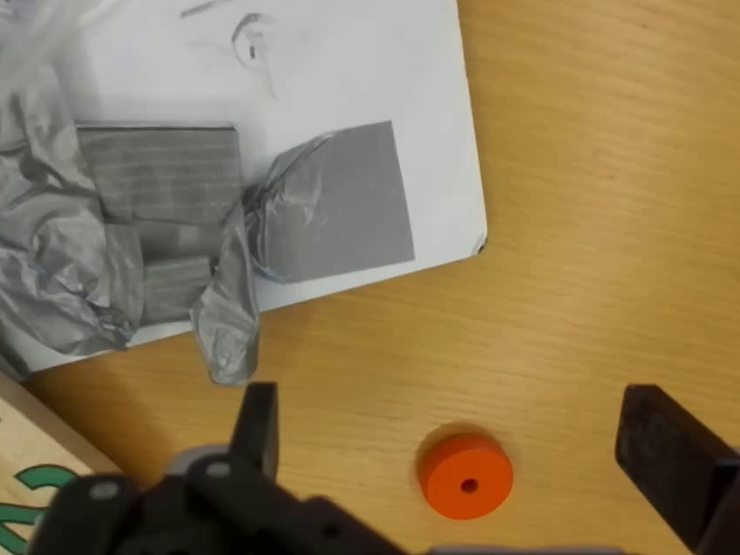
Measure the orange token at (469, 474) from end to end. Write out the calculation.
True size ~ 3.6 cm
Opposite edges: (423, 493), (508, 459)
Size in pixels = sqrt((508 - 423)**2 + (493 - 459)**2) = 92 px
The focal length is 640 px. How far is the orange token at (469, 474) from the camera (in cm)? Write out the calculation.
Distance = focal length * true size / size in pixels = 640 * 3.6 / 92 = 25.0 cm
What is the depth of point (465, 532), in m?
0.280
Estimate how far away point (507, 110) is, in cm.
20.7
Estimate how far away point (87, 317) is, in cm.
19.9
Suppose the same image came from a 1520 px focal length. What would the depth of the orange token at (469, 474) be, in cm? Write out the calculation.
Distance = focal length * true size / size in pixels = 1520 * 3.6 / 92 = 59.5 cm
